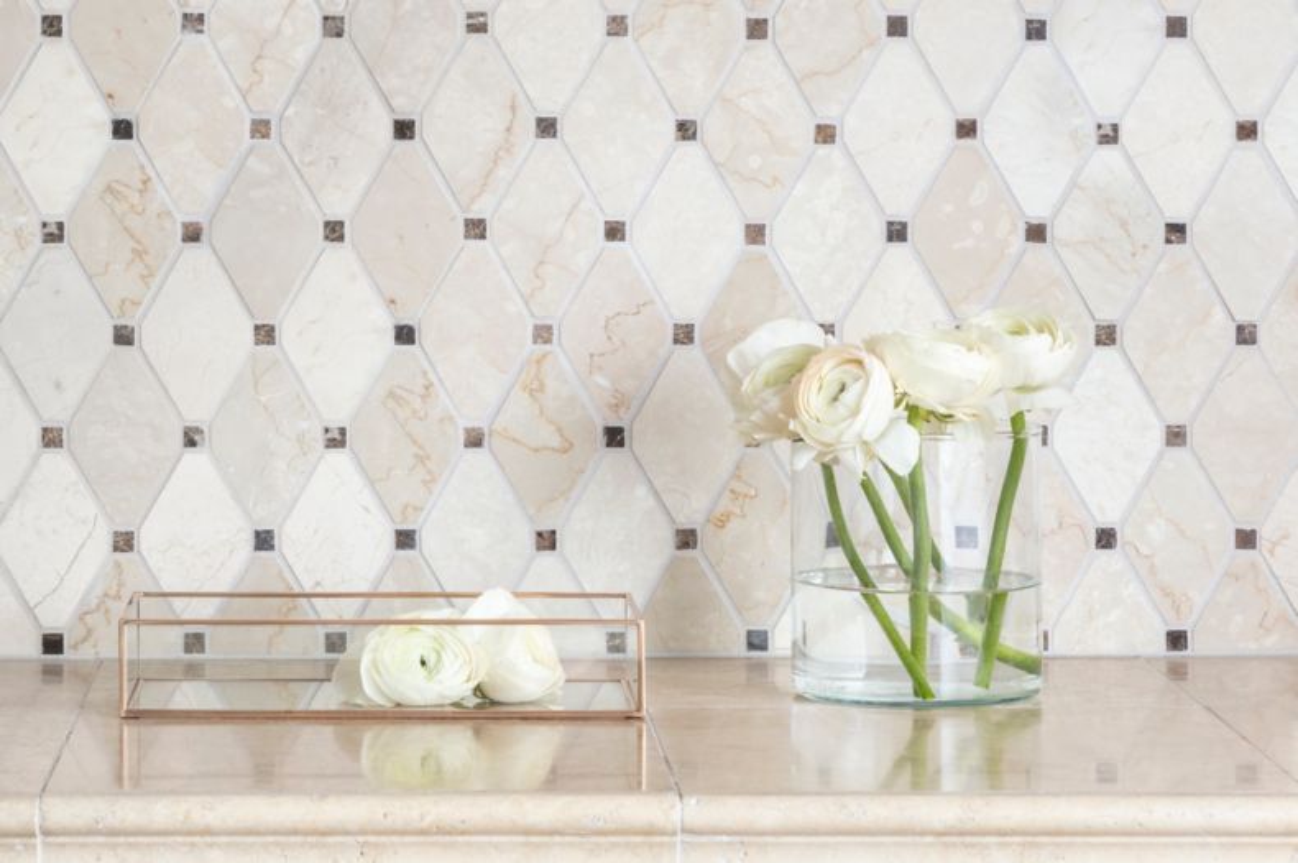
| the cream marble tile near <475, 332> real width | 0.06 metres |
| object length the green flower stem near <1001, 553> | 0.14 metres |
| the white rose-like bloom near <850, 413>_width | 0.06 metres |
| object length the gold framed glass box | 0.29 metres |
| measured depth of the gold framed glass box | 1.38 metres |
| the cream marble tile near <475, 332> length | 0.10 metres |
